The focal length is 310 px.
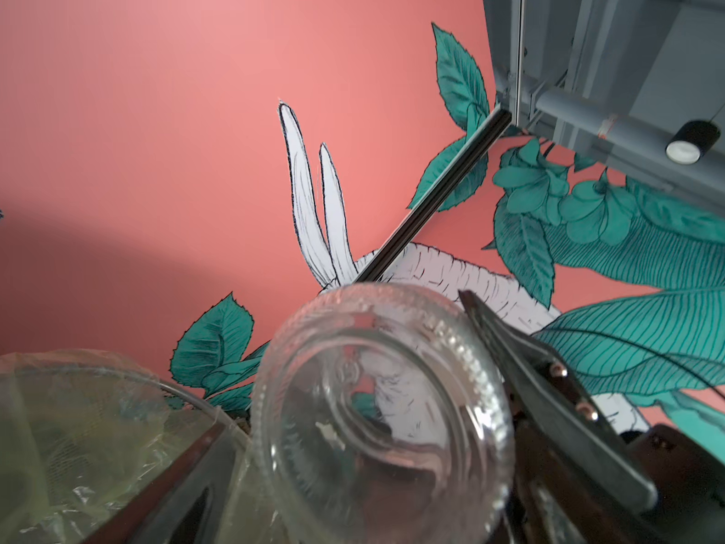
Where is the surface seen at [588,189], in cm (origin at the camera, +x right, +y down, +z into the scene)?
(48.9, -16.6, 65.1)

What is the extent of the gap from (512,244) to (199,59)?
64.7 cm

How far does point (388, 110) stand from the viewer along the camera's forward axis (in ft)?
1.821

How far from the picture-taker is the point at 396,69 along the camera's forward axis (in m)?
0.517

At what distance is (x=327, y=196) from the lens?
0.582 m

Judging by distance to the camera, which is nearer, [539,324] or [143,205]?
[143,205]

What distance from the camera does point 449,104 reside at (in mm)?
646

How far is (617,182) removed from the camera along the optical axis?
2.065ft

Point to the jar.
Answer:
(380, 415)

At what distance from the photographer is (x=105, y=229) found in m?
0.376

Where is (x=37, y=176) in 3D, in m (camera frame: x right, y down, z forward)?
(-0.321, -0.089, 0.311)

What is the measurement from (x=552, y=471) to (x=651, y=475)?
12.1 centimetres

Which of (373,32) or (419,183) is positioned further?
(419,183)

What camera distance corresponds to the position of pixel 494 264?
2.273 ft

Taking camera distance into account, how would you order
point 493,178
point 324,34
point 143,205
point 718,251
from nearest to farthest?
point 143,205, point 324,34, point 718,251, point 493,178

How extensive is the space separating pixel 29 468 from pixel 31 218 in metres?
0.228

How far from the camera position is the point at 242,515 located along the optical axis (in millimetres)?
258

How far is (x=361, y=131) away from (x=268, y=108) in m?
0.178
